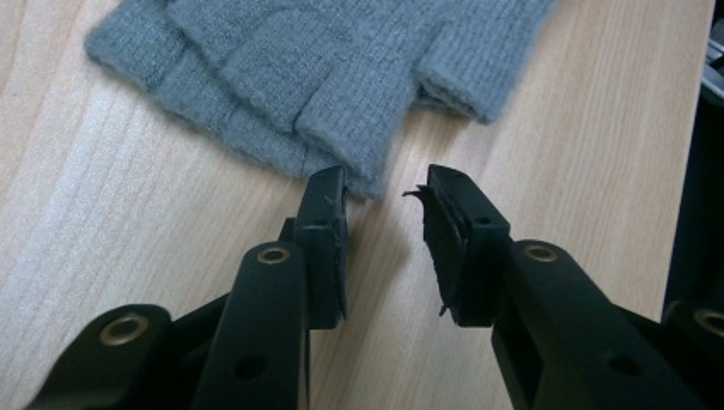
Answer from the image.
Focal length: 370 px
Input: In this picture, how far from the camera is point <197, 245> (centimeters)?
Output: 10.6
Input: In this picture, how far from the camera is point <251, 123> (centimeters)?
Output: 10.7
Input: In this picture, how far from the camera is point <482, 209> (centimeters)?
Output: 8.2
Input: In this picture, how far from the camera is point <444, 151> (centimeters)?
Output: 12.7
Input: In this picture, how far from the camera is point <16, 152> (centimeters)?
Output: 10.0
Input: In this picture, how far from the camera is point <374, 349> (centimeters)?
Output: 11.2
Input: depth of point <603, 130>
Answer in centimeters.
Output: 14.3
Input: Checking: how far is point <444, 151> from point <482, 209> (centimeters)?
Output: 4.9
